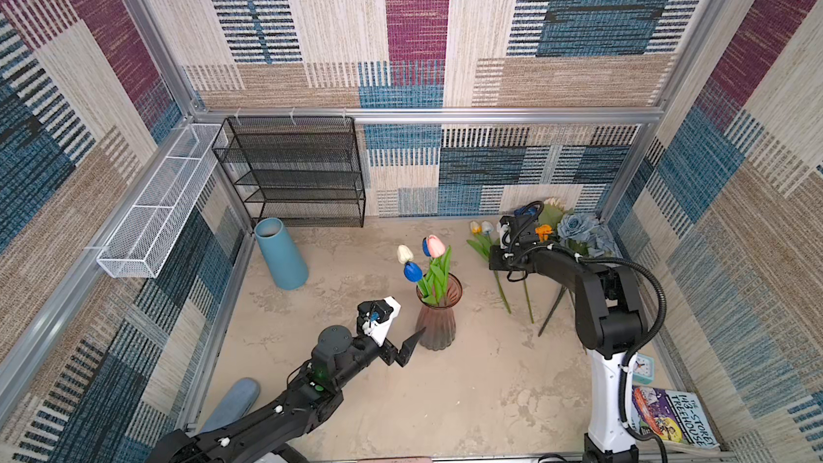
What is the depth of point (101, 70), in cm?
68.8
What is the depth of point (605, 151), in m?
1.11
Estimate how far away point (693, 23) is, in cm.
84.2
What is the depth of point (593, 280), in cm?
60.8
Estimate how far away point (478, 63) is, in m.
0.89
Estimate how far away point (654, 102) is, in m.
0.98
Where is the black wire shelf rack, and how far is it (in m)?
(295, 171), 1.125 m
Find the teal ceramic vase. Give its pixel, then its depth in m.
(279, 253), 0.920 m
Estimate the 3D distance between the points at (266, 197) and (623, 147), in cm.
109.8
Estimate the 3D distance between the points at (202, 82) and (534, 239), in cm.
88.9
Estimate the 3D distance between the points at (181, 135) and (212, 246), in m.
0.31
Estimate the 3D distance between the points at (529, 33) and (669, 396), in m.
0.89
